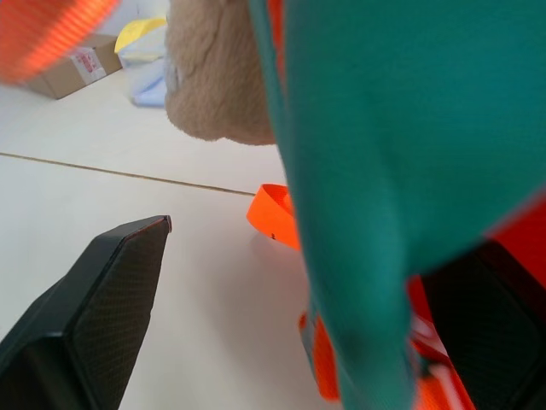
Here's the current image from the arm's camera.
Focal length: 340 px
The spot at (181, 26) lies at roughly 9.5 centimetres from the camera.
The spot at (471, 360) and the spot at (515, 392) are 1.1 centimetres apart.
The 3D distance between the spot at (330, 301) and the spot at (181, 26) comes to 8.4 centimetres.
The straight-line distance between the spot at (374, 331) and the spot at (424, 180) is 3.1 centimetres.
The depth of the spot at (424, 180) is 6.2 centimetres.
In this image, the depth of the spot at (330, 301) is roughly 6.6 centimetres.
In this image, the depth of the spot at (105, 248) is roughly 7.1 centimetres.
